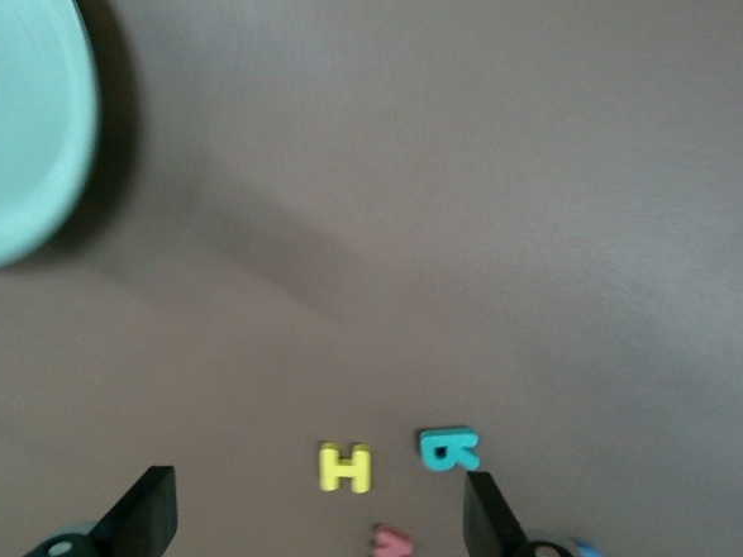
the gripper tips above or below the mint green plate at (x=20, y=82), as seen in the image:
below
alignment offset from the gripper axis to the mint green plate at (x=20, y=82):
left: 6.6 inches and up: 6.9 inches
